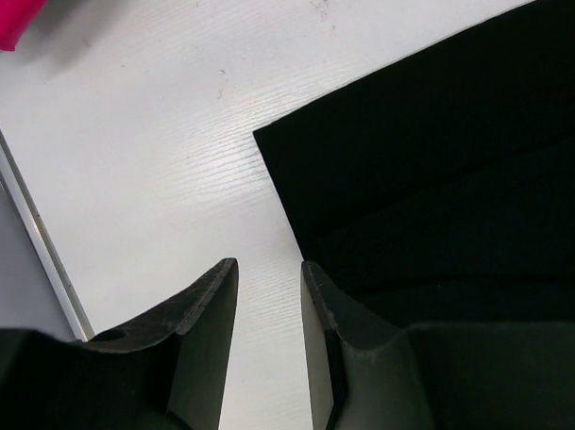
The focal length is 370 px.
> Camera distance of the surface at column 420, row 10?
It's about 28.0 cm away.
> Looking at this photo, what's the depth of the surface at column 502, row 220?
Looks like 29.5 cm.
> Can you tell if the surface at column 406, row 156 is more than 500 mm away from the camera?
No
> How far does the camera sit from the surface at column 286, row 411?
That's 33.2 cm.
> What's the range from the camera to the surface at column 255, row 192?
Estimated at 30.6 cm.
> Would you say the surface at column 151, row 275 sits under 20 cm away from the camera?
No
